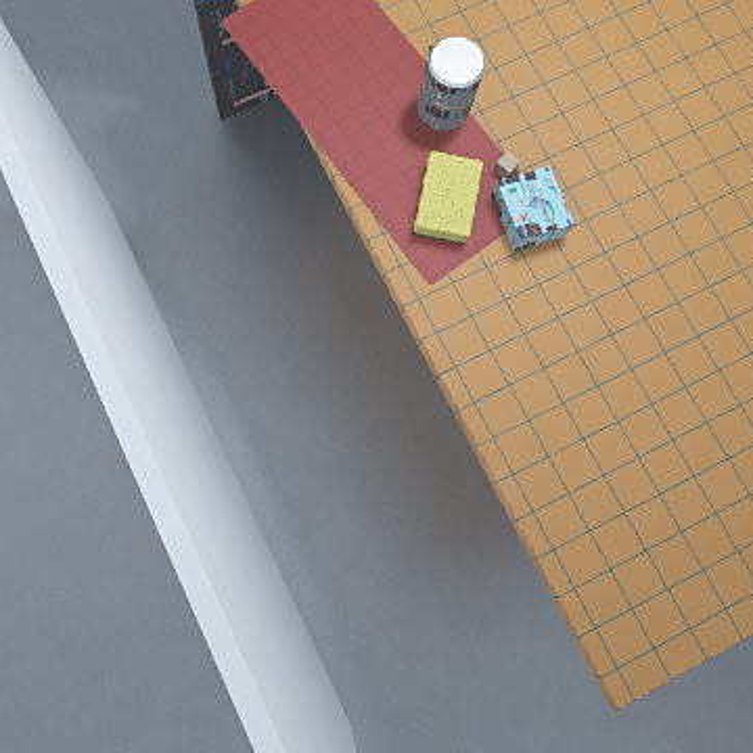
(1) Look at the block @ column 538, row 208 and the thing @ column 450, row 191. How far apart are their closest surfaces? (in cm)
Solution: 2.1 centimetres
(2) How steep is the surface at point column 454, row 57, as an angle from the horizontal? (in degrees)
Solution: 0 degrees
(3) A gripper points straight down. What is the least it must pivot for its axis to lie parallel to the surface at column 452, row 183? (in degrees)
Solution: 90 degrees
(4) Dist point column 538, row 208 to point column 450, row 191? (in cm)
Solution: 11.8 centimetres
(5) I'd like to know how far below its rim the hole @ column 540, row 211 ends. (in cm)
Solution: 0.8 centimetres
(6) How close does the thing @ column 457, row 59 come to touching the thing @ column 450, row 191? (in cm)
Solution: 4.7 centimetres
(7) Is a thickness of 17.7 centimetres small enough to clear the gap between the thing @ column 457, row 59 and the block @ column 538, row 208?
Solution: No
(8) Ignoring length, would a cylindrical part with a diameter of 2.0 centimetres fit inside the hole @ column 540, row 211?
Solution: Yes
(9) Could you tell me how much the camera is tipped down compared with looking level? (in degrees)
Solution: 77 degrees
